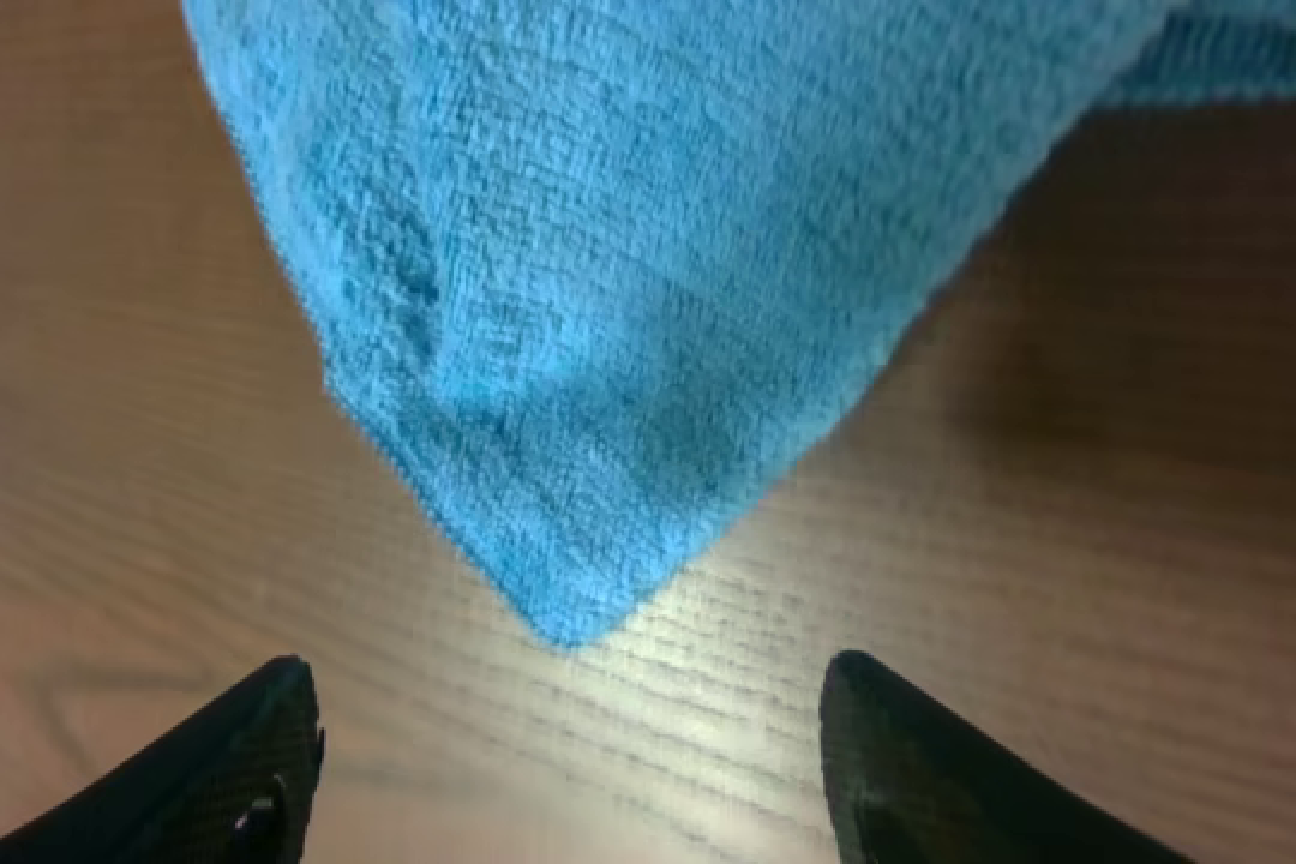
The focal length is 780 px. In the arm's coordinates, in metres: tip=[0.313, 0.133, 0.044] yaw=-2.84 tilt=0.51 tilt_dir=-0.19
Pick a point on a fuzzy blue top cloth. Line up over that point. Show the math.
Fuzzy blue top cloth: at (627, 205)
Going straight down, the gripper lands at: (698, 560)
Offset right in the image ≈ -0.006 m
Offset up in the image ≈ 0.063 m
Image right, in the arm's axes = (cos(yaw), sin(yaw)) = (cos(-2.84), sin(-2.84)) = (-0.955, -0.297)
Image up, in the arm's axes = (-sin(yaw), cos(yaw)) = (0.297, -0.955)
Move = offset right · image right + offset up · image up = -0.006 · (-0.955, -0.297) + 0.063 · (0.297, -0.955) = (0.024, -0.058) m
Target = tip + move = (0.313, 0.133) + (0.024, -0.058) = (0.337, 0.075) m
Length of the move = √(0.024² + (-0.058)²) = 0.063 m
Lined up to begin with (within 0.02 m)? 0.063 ≥ 0.02, so no
